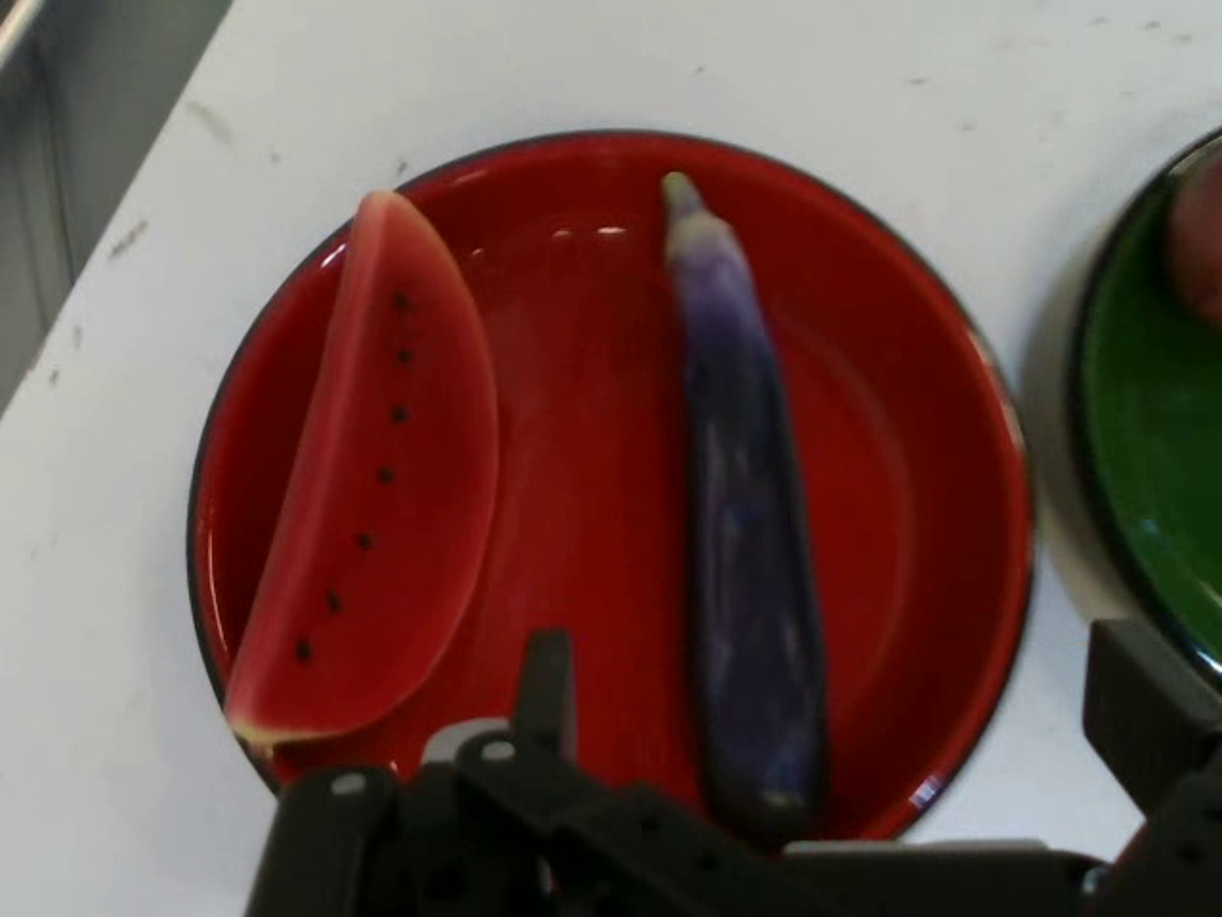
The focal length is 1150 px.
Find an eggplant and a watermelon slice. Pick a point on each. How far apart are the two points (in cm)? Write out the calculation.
Eggplant: at (745, 518), depth ≈ 32.6 cm
Watermelon slice: at (371, 499), depth ≈ 30.7 cm
Gap in the image plane ≈ 10.2 cm
Depth gap = 32.6 - 30.7 = 1.9 cm
Distance = √(gap in the image plane² + depth gap²) = √(10.2² + 1.9²) = 10.4 cm
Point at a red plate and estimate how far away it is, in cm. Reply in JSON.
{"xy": [900, 402], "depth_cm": 35.9}
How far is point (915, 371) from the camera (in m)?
0.35
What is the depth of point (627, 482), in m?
0.37
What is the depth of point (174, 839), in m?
0.34
